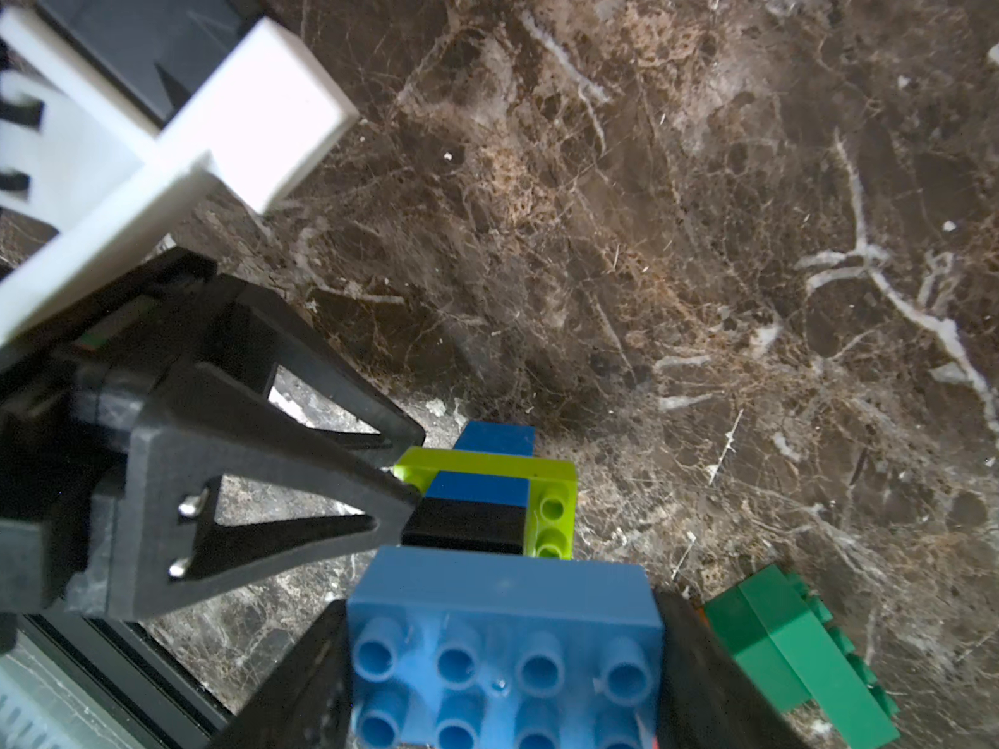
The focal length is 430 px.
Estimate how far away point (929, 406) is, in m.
0.18
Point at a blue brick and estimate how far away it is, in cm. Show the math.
Pixel: (508, 651)
Opposite edges: (352, 645), (660, 668)
Apparent size = √((660 - 352)² + (668 - 645)²) = 309 px
True size ≈ 6.0 cm
Distance = focal length × true size / apparent size = 430 × 6.0 / 309 = 8.3 cm
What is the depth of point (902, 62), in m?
0.16
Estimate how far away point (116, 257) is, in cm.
9.9
